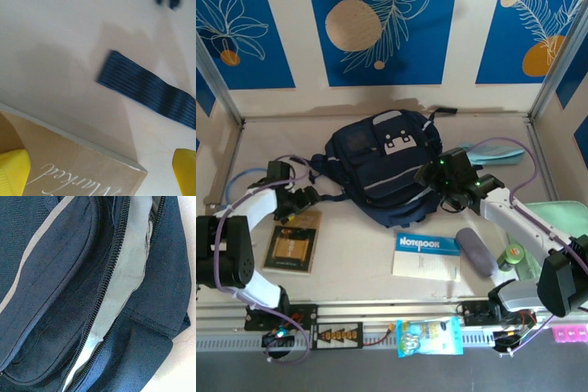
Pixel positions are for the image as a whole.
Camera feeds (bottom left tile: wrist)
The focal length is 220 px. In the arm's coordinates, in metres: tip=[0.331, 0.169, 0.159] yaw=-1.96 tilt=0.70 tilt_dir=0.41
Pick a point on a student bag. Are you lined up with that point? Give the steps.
Student bag: at (49, 270)
Going straight down, the gripper lands at: (153, 332)
Error right in the picture: about -0.082 m
Error up in the picture: about 0.053 m
Picture right, in the arm's axes = (cos(yaw), sin(yaw)) = (cos(-1.96), sin(-1.96)) = (-0.379, -0.925)
Picture up, in the arm's axes = (-sin(yaw), cos(yaw)) = (0.925, -0.379)
Move = error right * picture right + error up * picture up = -0.082 * (-0.379, -0.925) + 0.053 * (0.925, -0.379) = (0.080, 0.056) m
Goal = tip + move = (0.331, 0.169) + (0.080, 0.056) = (0.411, 0.225) m
Length of the move = sqrt(0.080^2 + 0.056^2) = 0.098 m
Lined up (within 0.02 m)? 0.098 >= 0.02, so no
